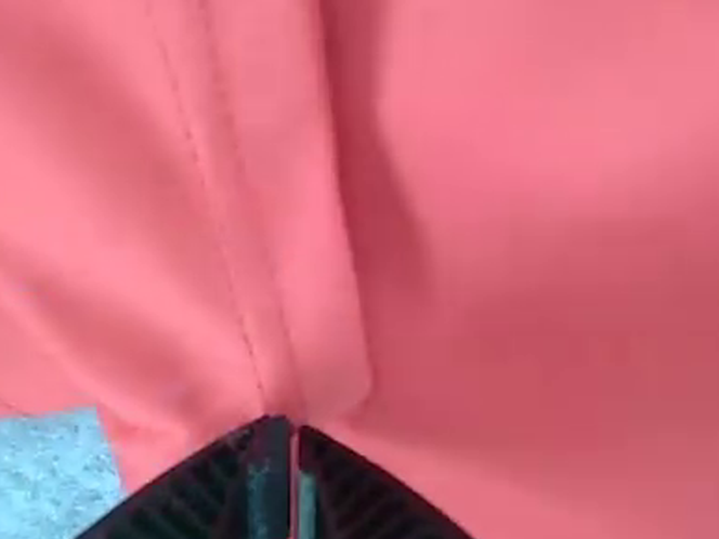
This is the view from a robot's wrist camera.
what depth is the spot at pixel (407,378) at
136 millimeters
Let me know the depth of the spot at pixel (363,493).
114 millimeters
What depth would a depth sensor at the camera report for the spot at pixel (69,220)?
123 millimeters
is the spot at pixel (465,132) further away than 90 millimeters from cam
yes
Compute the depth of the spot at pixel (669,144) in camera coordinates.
111 millimeters
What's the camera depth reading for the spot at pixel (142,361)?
135 millimeters
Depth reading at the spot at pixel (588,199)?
116 millimeters
